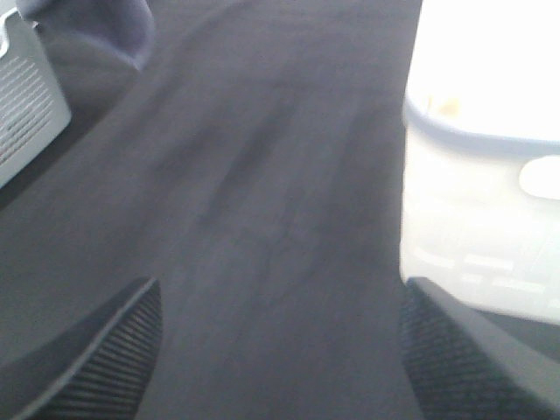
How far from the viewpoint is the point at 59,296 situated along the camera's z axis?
38.5cm

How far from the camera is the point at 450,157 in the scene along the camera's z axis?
0.274 meters

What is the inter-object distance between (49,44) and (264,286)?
0.650 meters

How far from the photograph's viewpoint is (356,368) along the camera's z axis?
0.319 meters

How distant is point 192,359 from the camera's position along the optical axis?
13.16 inches

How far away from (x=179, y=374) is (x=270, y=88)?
40.1 cm

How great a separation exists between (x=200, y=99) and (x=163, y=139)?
0.095m

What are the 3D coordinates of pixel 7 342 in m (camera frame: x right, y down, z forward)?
(-0.221, 0.119, 0.357)

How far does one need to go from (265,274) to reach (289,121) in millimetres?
230

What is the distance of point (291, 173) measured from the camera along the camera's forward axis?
0.474 meters

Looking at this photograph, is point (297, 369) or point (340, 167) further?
point (340, 167)

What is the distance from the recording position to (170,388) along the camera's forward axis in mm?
320

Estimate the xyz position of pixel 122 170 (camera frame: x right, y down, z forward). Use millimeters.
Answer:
(-179, -28, 500)

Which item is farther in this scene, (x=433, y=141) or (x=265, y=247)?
(x=265, y=247)

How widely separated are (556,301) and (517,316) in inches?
1.38

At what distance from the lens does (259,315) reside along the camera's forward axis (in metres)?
0.355

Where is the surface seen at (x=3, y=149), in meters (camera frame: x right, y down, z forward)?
(-0.288, -0.048, 0.460)

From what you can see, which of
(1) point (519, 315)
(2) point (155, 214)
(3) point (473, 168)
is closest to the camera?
(3) point (473, 168)

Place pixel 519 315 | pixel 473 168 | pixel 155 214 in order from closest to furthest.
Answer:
pixel 473 168
pixel 519 315
pixel 155 214

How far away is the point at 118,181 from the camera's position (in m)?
0.485

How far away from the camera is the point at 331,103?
568 millimetres

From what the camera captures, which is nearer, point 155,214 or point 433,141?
point 433,141

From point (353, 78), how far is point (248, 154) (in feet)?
0.686
